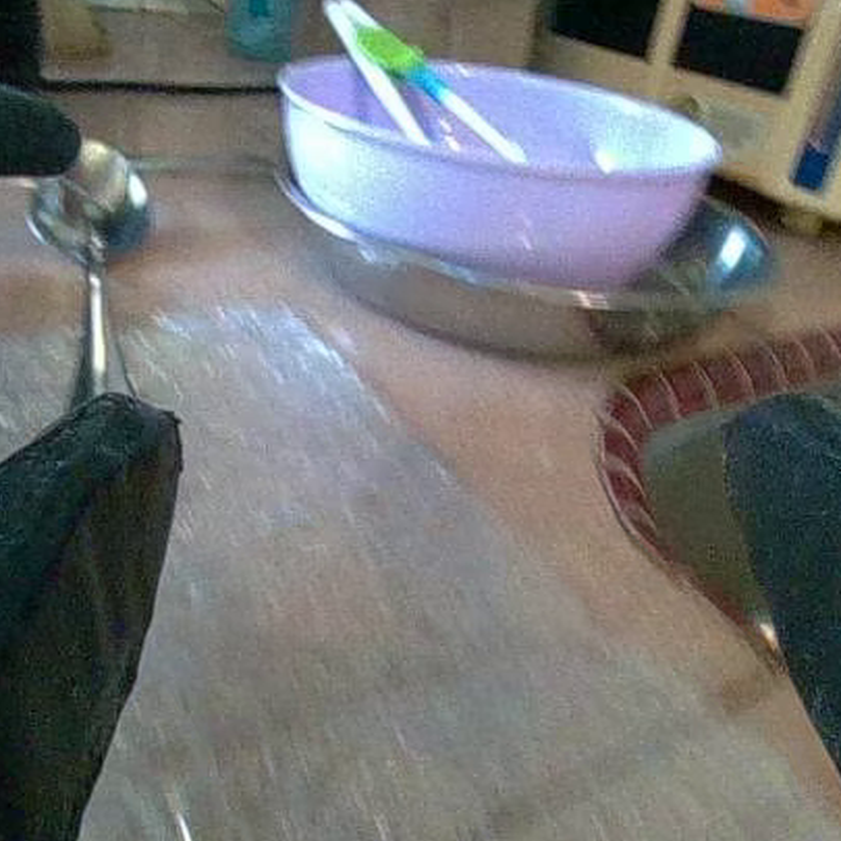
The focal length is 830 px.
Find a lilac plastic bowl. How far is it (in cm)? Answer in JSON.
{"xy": [572, 127], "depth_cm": 33.2}
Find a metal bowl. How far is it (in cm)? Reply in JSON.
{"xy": [715, 268], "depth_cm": 29.3}
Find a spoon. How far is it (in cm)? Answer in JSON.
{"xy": [92, 210], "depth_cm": 28.1}
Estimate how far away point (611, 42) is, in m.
0.476
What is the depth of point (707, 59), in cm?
42.6
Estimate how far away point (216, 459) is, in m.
0.194
